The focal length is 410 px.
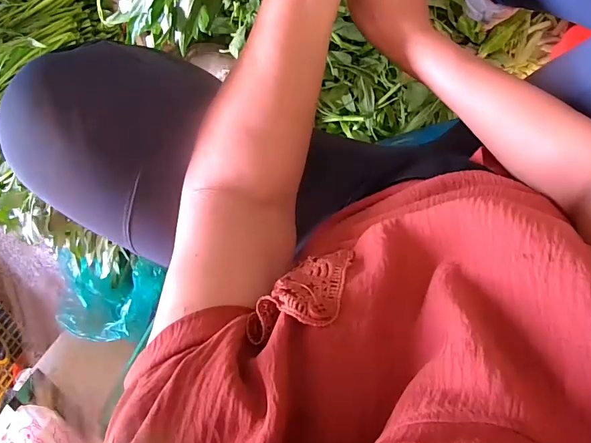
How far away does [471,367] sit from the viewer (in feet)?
0.461

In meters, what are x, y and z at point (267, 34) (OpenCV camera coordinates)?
(-0.024, -0.133, 0.277)

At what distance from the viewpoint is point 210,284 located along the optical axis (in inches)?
8.94

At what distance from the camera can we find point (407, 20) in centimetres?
30.8

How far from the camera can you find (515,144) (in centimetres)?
26.7

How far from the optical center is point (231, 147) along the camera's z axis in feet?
0.897

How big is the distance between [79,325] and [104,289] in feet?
0.386

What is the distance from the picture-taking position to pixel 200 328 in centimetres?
20.6

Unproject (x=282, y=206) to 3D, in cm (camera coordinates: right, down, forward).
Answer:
(-0.9, -1.1, 29.7)

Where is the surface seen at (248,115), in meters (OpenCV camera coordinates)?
(-0.033, -0.070, 0.271)

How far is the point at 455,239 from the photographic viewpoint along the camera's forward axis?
0.215 metres

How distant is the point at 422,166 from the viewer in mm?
311

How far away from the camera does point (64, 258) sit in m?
0.813
